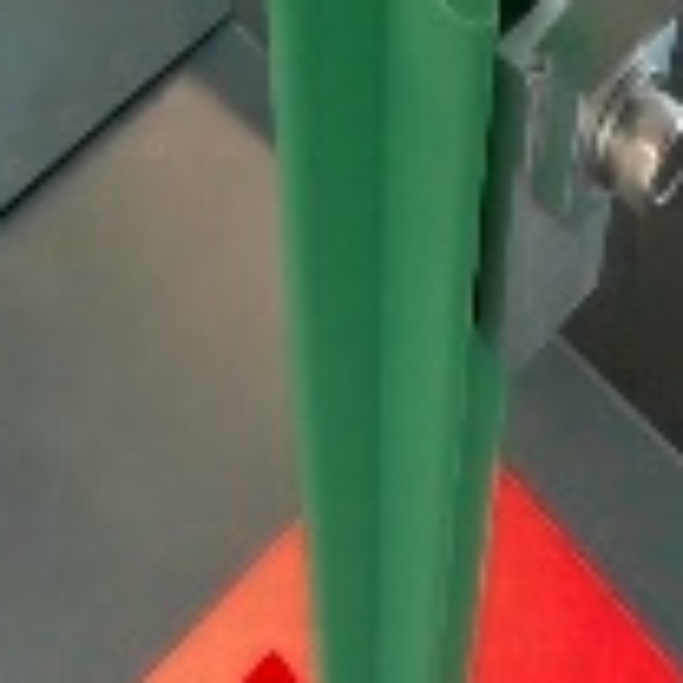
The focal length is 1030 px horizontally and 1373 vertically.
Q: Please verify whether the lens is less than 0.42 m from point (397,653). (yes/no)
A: yes
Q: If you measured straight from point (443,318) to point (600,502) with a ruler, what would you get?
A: 0.357 m
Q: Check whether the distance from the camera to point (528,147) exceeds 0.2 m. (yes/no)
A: no
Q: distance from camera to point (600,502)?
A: 0.472 m
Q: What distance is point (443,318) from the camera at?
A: 0.137 m
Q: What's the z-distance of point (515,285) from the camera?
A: 0.133 m
